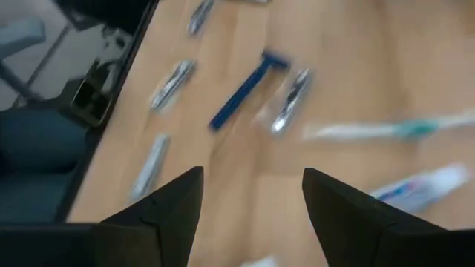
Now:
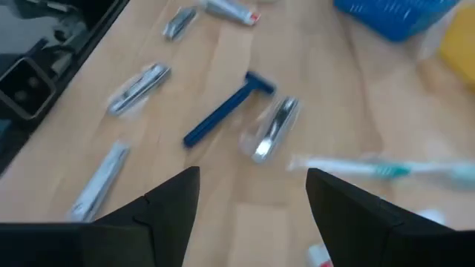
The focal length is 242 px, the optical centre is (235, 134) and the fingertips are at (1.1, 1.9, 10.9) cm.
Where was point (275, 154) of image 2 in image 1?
[292, 126]
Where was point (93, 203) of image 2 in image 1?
[147, 182]
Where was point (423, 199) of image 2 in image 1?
[453, 153]
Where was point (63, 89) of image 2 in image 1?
[117, 97]
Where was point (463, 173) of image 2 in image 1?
out of view
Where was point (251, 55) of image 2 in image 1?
[267, 32]
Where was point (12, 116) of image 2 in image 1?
[87, 125]
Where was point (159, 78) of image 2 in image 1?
[186, 73]
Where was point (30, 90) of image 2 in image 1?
[94, 103]
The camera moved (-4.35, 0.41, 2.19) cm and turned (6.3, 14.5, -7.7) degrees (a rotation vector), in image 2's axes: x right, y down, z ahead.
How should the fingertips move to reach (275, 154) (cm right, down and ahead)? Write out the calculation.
Match in image 1: (292, 126)
Lens distortion: small
With the camera's turn undone = (292, 126) rotated by (-6.3, -14.5, 7.7) degrees = (229, 156)
Shift in x = 229 - 275 = -46 px
Pixels from centre = 229 - 235 = -6 px
Depth = (focal length · move right - pixels from centre · move ahead) / shift = (242 · (-4.35) - (-6) · 2.19) / (-46) = (-1052.7 - (-13.14)) / (-46) = -1039.56 / (-46) = 22.6 cm
Right of the camera = (x - centre x) · depth / focal length = (275 - 235) · 22.6 / 242 = 3.7 cm
Down from the camera = (y - centre y) · depth / focal length = (154 - 134) · 22.6 / 242 = 1.9 cm
Offset = (right, down, depth) - fingertips = (3.7, 1.9, 22.6) - (1.1, 1.9, 10.9) = (2.6, 0.0, 11.7) cm
Between the fingers? no
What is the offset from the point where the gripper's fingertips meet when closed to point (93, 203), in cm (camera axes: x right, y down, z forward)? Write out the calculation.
Match in image 1: (147, 182)
Lens distortion: small
With the camera's turn undone = (147, 182) rotated by (-6.3, -14.5, 7.7) degrees = (56, 201)
Shift in x = 56 - 93 = -37 px
Pixels from centre = 56 - 235 = -179 px
Depth = (focal length · move right - pixels from centre · move ahead) / shift = (242 · (-4.35) - (-179) · 2.19) / (-37) = (-1052.7 - (-392.01)) / (-37) = -660.69 / (-37) = 17.9 cm
Right of the camera ≈ -10.7 cm
Down from the camera ≈ 5.1 cm
Offset = (right, down, depth) - fingertips = (-10.7, 5.1, 17.9) - (1.1, 1.9, 10.9) = (-11.8, 3.2, 7.0) cm
Between the fingers? no
